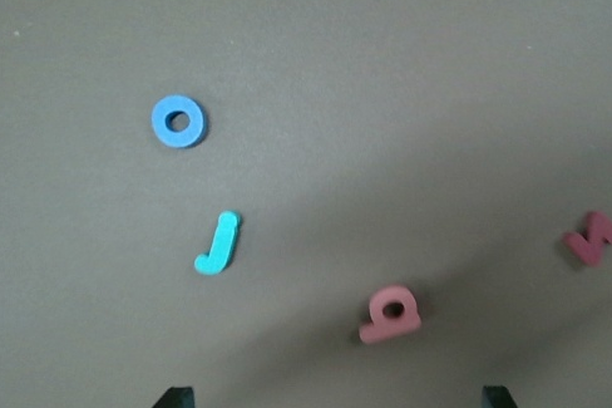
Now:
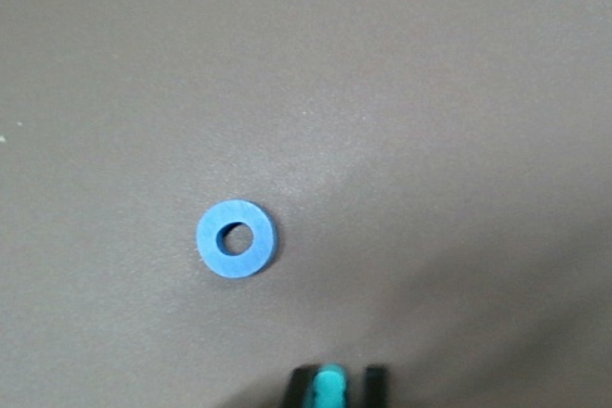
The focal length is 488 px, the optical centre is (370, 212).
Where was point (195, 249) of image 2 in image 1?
[150, 125]
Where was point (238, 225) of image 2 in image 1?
[181, 113]
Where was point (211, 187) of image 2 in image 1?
[164, 86]
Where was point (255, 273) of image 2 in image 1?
[189, 145]
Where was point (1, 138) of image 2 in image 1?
[16, 33]
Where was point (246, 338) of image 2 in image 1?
[181, 188]
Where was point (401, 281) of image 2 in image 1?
[286, 163]
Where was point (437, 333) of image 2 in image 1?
[306, 199]
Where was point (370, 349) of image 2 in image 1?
[262, 204]
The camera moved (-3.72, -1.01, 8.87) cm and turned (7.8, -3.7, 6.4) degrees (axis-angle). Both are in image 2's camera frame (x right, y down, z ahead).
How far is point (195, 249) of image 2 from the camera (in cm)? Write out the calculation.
Match in image 1: (150, 125)
Lens distortion: small
With the camera's turn undone = (150, 125) rotated by (-7.8, 3.7, -6.4) degrees = (185, 216)
Parallax in y = 216 − 249 = -33 px
Pixels from centre = 216 − 212 = 4 px
Depth = (focal length × move down − pixels from centre × move ahead) ÷ parallax = (488 × (-1.01) − 4 × 8.87) ÷ (-33) = (-492.88 − 35.48) ÷ (-33) = -528.36 ÷ (-33) = 16.0 cm
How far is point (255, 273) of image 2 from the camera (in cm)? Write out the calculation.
Match in image 1: (189, 145)
Lens distortion: small
With the camera's turn undone = (189, 145) rotated by (-7.8, 3.7, -6.4) degrees = (223, 231)
Parallax in y = 231 − 273 = -42 px
Pixels from centre = 231 − 212 = 19 px
Depth = (focal length × move down − pixels from centre × move ahead) ÷ parallax = (488 × (-1.01) − 19 × 8.87) ÷ (-42) = (-492.88 − 168.53) ÷ (-42) = -661.41 ÷ (-42) = 15.7 cm
